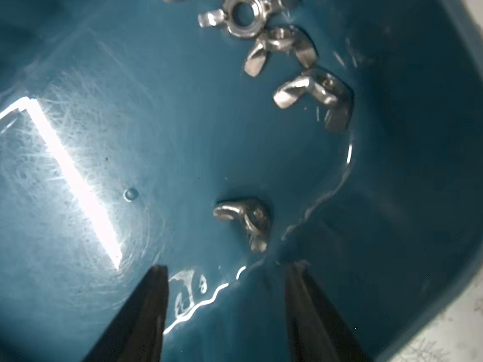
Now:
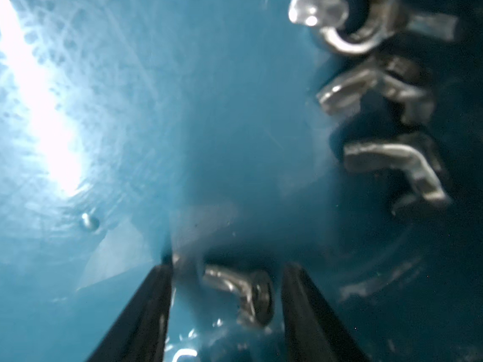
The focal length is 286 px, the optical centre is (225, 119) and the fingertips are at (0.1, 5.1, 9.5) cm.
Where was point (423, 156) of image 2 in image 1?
[315, 79]
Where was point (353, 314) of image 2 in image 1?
[325, 213]
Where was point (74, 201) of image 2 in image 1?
[118, 180]
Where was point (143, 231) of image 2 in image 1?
[165, 191]
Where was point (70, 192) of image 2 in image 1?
[115, 175]
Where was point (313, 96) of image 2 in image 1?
[242, 68]
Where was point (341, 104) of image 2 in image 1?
[254, 65]
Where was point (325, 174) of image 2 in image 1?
[268, 116]
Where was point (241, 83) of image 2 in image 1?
[197, 74]
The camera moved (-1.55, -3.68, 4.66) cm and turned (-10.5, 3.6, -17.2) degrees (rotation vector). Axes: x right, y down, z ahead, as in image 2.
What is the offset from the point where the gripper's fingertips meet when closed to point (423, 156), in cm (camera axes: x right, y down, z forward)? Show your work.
Match in image 1: (315, 79)
Lens distortion: small
Without the rotation = (315, 79) rotated by (10.5, -3.6, 17.2) degrees = (314, 52)
Parallax in x = 314 - 423 = -109 px
Pixels from centre = 314 - 225 = 89 px
Depth = (focal length * move right - pixels from centre * move ahead) / parallax = (286 * (-1.55) - 89 * 4.66) / (-109) = (-443.3 - 414.74) / (-109) = -858.04 / (-109) = 7.9 cm
Right of the camera = (x - centre x) * depth / focal length = (423 - 225) * 7.9 / 286 = 5.5 cm
Down from the camera = (y - centre y) * depth / focal length = (156 - 119) * 7.9 / 286 = 1.0 cm
Offset = (right, down, depth) - fingertips = (5.5, 1.0, 7.9) - (0.1, 5.1, 9.5) = (5.4, -4.1, -1.6) cm
Between the fingers? no
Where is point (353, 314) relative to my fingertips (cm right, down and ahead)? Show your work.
Match in image 1: (325, 213)
Lens distortion: small
Without the rotation = (325, 213) rotated by (10.5, -3.6, 17.2) degrees = (279, 178)
Parallax in y = 178 - 314 = -136 px
Pixels from centre = 178 - 119 = 59 px
Depth = (focal length * move down - pixels from centre * move ahead) / parallax = (286 * (-3.68) - 59 * 4.66) / (-136) = (-1052.48 - 274.94) / (-136) = -1327.42 / (-136) = 9.8 cm
Right of the camera: about 4.4 cm
Down from the camera: about 6.3 cm
Offset = (right, down, depth) - fingertips = (4.4, 6.3, 9.8) - (0.1, 5.1, 9.5) = (4.3, 1.2, 0.3) cm
Between the fingers? maybe
